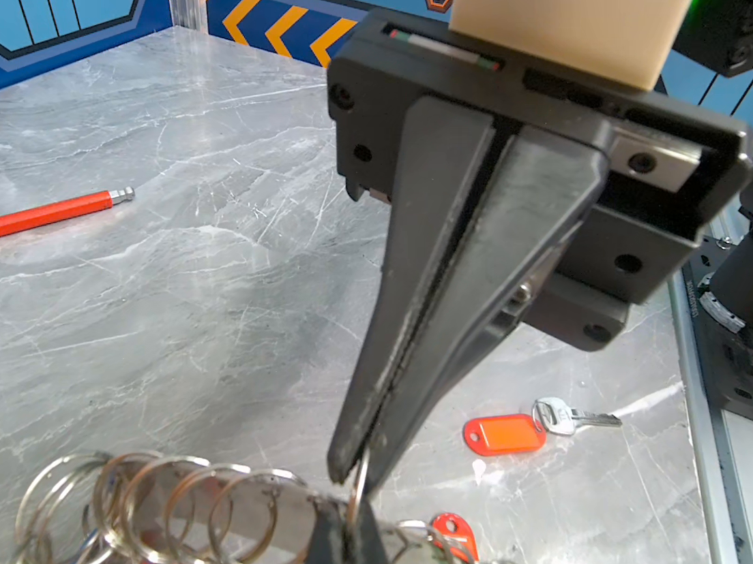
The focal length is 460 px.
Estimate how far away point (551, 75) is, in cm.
11.2
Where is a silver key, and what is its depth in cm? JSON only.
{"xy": [560, 419], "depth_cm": 28.6}
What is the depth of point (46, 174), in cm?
41.0
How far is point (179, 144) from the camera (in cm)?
47.0
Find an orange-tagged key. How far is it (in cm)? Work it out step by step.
Position in the image: (501, 434)
Edge pixels: (464, 439), (545, 430)
Apparent size = √((545 − 464)² + (439 − 430)²) = 81 px
Actual size ≈ 5.1 cm
Distance from the camera = focal length × actual size ÷ apparent size = 460 × 5.1 ÷ 81 = 29.0 cm
